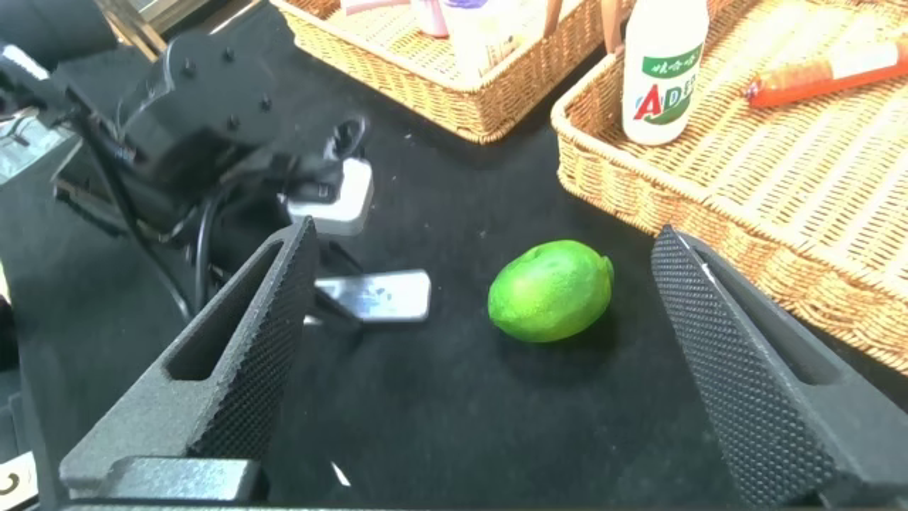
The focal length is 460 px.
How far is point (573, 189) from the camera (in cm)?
38.2
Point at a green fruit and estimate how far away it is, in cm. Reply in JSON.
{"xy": [549, 293], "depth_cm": 28.3}
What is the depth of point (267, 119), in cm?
23.2
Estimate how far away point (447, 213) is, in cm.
41.3
